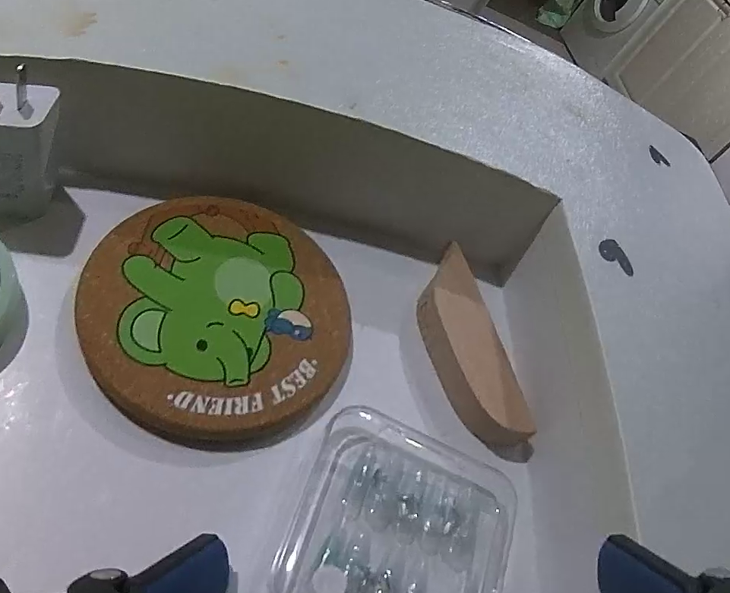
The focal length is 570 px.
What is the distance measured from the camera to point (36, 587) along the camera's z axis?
0.124 meters

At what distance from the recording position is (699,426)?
0.879 feet

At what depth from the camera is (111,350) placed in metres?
0.165

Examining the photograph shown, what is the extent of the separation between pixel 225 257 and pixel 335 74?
166 millimetres

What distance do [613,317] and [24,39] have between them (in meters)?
0.359

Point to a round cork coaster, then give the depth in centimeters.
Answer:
[213,317], 18.5 centimeters

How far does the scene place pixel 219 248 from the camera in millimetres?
202

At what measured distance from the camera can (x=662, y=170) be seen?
1.424 feet

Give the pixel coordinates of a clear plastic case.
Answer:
[391, 537]

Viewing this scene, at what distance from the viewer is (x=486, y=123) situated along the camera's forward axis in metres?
0.345

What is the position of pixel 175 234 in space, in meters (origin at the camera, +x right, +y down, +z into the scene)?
(-0.068, -0.024, 0.198)

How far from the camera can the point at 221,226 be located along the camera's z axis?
20.7 centimetres

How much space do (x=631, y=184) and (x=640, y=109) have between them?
16.8 centimetres

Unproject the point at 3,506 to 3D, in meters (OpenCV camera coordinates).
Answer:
(-0.107, 0.054, 0.133)

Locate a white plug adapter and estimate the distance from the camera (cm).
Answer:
(5, 158), 16.5 cm

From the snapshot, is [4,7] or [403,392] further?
[4,7]

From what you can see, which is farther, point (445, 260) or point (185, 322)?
point (445, 260)

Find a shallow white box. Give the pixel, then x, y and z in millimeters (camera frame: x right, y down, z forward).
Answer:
(589, 340), at (81, 14, 196)

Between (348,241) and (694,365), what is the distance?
8.58 inches

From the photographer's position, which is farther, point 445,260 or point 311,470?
point 445,260

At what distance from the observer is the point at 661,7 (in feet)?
6.518
